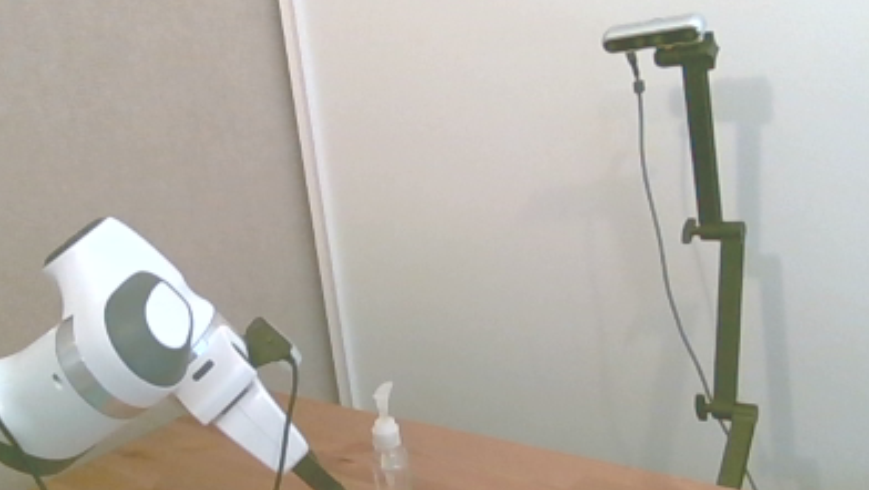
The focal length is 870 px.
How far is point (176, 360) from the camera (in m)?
0.669
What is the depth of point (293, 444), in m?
0.747
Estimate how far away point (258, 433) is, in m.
0.735
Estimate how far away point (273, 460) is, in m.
0.743
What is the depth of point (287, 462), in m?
0.748
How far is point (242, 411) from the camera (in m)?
0.734
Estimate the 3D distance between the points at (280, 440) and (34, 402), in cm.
20.0
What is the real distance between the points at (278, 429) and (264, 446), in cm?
1.9
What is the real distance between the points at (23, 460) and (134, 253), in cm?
18.4
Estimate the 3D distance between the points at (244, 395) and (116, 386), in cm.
12.4
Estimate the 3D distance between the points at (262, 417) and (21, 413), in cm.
18.9
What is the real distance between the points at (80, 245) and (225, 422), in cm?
18.7
